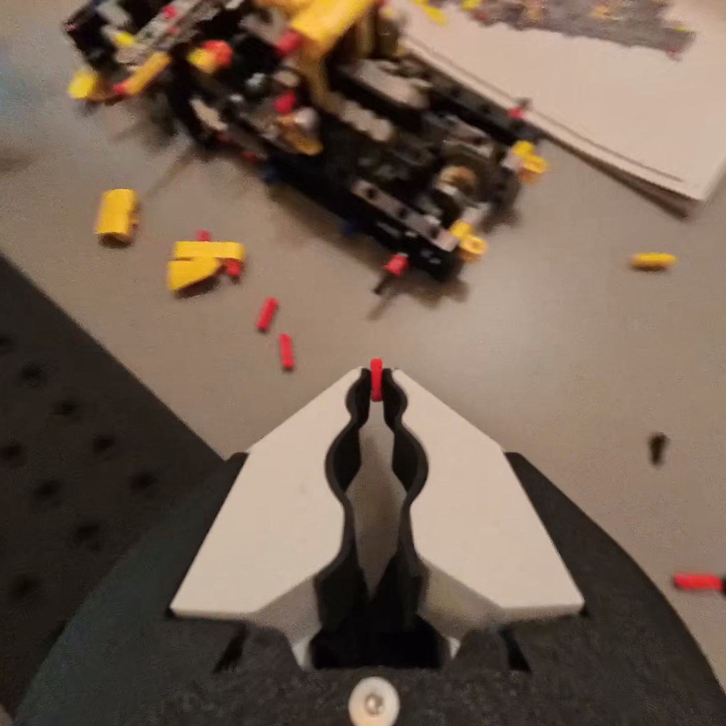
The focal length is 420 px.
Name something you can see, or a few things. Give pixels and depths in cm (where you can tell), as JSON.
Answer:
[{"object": "bare grey table", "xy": [585, 349], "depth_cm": 18.4}, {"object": "small red pin", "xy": [376, 380]}, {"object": "half-built black-and-yellow lego model", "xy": [314, 95], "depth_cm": 18.7}]

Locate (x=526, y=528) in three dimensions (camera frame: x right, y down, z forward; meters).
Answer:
(0.030, 0.031, 0.072)

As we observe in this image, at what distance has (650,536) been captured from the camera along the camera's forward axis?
15.4 cm

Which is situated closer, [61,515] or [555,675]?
[555,675]

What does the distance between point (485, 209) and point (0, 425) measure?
0.225m

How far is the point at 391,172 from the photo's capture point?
20.3cm

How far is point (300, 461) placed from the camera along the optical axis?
3.63 inches

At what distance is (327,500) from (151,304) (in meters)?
0.163

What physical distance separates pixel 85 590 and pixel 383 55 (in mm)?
250

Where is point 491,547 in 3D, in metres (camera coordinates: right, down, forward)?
(0.023, 0.033, 0.069)

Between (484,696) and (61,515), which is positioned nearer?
(484,696)

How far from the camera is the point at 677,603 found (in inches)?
5.68

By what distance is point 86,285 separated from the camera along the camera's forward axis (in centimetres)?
21.0

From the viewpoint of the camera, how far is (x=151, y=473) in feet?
0.516

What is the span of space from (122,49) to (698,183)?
28.0 cm

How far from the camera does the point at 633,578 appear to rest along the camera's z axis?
6.2 centimetres

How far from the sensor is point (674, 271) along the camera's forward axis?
196 mm
